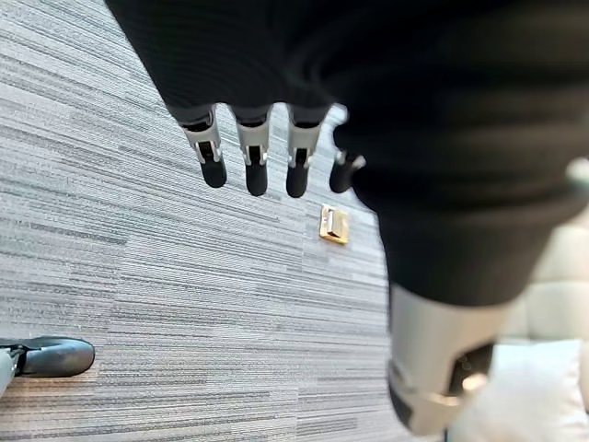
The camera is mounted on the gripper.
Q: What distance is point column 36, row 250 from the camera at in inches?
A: 19.8 in
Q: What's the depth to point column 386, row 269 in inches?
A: 2.8 in
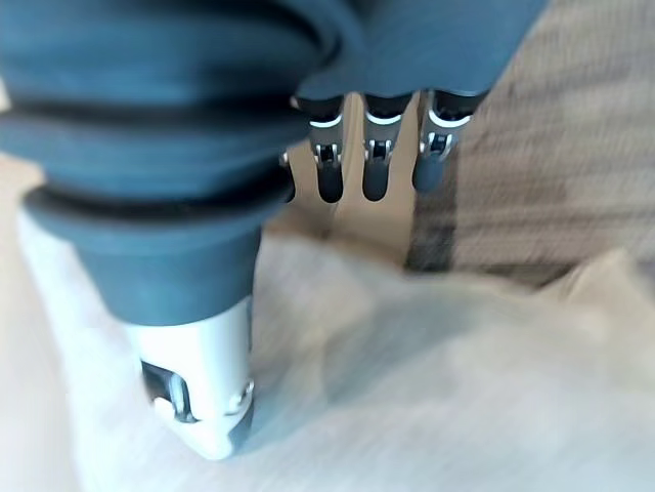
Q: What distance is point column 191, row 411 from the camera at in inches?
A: 2.7 in
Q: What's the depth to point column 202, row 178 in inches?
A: 1.7 in
